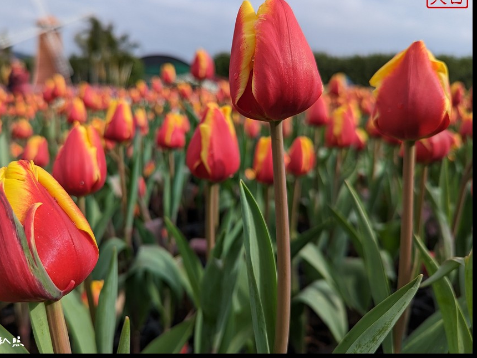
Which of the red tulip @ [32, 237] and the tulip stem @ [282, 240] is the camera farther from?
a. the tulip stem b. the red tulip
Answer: a
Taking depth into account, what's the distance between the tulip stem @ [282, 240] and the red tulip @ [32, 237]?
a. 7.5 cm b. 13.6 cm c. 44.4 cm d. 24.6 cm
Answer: b
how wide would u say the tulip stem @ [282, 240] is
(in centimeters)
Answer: 0.7 cm
